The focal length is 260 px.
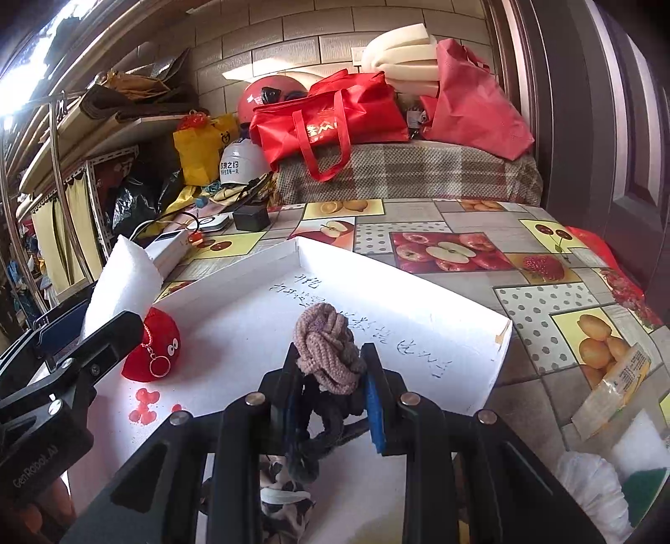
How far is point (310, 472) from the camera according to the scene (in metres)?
0.08

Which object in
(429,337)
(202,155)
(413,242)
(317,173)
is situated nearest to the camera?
(429,337)

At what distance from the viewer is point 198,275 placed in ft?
1.12

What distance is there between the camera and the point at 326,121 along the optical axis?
539 millimetres

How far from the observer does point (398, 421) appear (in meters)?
0.07

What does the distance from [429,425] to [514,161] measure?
0.68 metres

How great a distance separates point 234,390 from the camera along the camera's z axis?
17.3cm

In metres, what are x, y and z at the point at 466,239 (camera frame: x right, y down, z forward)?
(0.205, -0.067, 0.352)

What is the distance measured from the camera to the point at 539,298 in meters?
0.22

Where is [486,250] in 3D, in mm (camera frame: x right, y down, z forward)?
(221, -49, 320)

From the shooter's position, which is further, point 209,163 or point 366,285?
point 209,163

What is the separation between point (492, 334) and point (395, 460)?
113 millimetres

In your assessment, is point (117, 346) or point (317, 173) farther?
point (317, 173)

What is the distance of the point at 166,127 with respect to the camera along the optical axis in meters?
0.69

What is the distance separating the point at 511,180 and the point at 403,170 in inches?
11.36

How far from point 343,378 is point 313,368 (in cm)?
1.2

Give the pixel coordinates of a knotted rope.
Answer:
(328, 356)

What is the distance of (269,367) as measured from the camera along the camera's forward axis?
19.1cm
